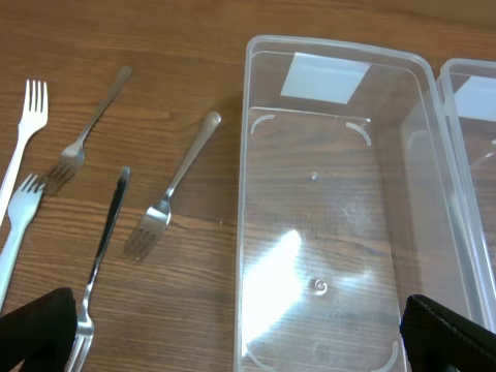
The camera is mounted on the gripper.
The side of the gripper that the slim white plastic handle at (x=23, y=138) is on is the left.
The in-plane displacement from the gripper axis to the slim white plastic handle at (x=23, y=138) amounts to 9.1 in left and 1.5 in down.
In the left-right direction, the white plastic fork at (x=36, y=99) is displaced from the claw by 9.1 in left.
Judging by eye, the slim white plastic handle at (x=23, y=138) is 13.9 in from the camera.
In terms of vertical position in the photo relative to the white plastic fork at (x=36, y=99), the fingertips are further down.
